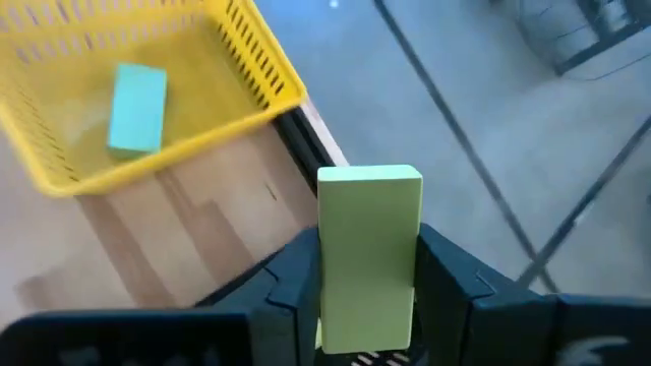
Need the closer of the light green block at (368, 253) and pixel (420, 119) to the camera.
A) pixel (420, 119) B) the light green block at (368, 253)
B)
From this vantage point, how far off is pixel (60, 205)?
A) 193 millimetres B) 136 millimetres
A)
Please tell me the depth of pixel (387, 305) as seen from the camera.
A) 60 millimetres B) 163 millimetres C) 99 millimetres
C)
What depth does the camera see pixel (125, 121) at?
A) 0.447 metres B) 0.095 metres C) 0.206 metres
C)
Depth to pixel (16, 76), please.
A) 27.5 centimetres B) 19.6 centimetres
B)
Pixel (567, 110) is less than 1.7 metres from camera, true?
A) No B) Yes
A)
